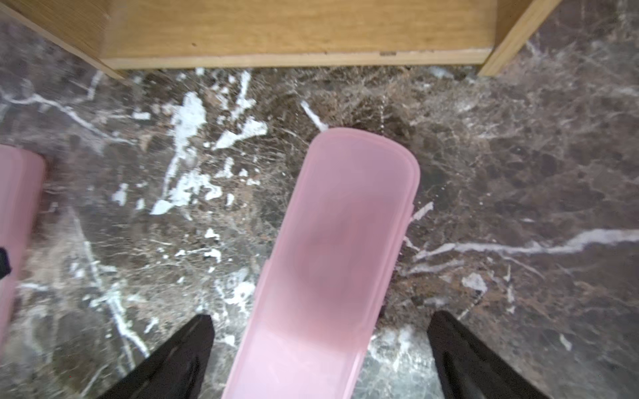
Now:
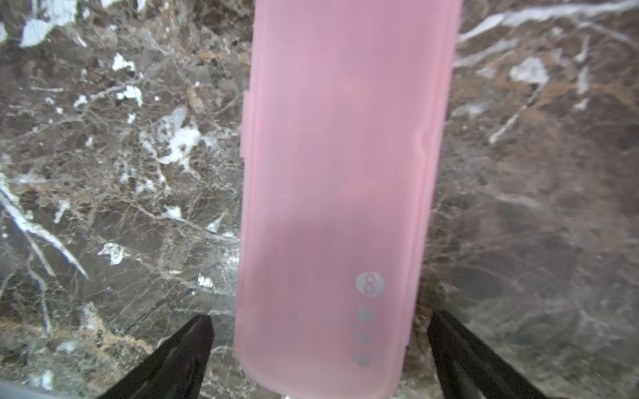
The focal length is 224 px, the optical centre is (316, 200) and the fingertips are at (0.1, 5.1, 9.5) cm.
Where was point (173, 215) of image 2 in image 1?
[228, 341]
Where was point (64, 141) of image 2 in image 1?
[164, 277]
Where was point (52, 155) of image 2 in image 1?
[154, 285]
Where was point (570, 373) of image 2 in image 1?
out of view
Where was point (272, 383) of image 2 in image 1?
out of view
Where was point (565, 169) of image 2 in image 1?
[505, 354]
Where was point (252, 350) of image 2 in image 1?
out of view
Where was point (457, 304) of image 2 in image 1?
out of view
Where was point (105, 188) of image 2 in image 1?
[184, 314]
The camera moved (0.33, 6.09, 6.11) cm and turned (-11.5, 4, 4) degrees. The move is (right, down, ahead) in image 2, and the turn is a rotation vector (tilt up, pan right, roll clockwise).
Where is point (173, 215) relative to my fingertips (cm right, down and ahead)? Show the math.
Match in image 1: (228, 341)
Lens distortion: small, but non-square pixels can throw off triangulation
Estimated depth ~ 11.8 cm
Right of the camera = (x - centre x) * depth / focal length = (173 - 316) * 11.8 / 224 = -7.5 cm
Down from the camera = (y - centre y) * depth / focal length = (215 - 200) * 11.8 / 224 = 0.8 cm
From the fingertips = (right, down, depth) - fingertips = (-7.5, 0.8, 11.8) - (0.1, 5.1, 9.5) = (-7.6, -4.3, 2.3) cm
If I closed now, would that point be between the fingertips? no
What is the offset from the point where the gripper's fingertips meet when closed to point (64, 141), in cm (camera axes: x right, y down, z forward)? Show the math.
Match in image 1: (164, 277)
Lens distortion: small, but non-square pixels can throw off triangulation
Estimated depth ~ 12.2 cm
Right of the camera ~ -13.8 cm
Down from the camera ~ -3.0 cm
From the fingertips = (right, down, depth) - fingertips = (-13.8, -3.0, 12.2) - (0.1, 5.1, 9.5) = (-13.9, -8.1, 2.7) cm
If I closed now, would that point be between the fingertips? no
